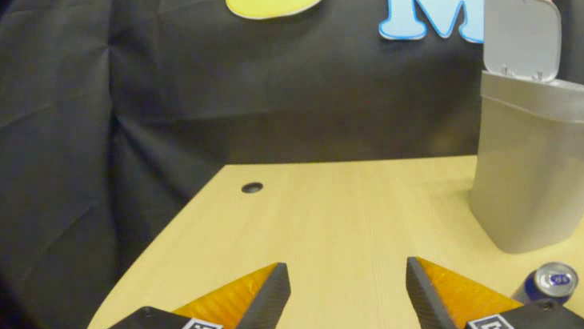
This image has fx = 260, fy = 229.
Query: How far does the camera sit from the spot at pixel (220, 170)?
Result: ~78.5 cm
Query: Give me the depth of the spot at pixel (379, 12).
Result: ~53.4 cm
Query: Figure out the depth difference between the spot at pixel (244, 114) and the closer spot at pixel (153, 300)
Result: ~41.8 cm
Query: What's the camera depth reading for the spot at pixel (401, 230)?
Result: ~41.7 cm
Query: Could you estimate how far the spot at pixel (418, 218) is from the camera?
Result: ~43.6 cm
Query: depth of the spot at pixel (248, 216)
Result: ~53.1 cm
Query: need distance the spot at pixel (244, 114) to the spot at pixel (418, 218)
Result: ~56.0 cm
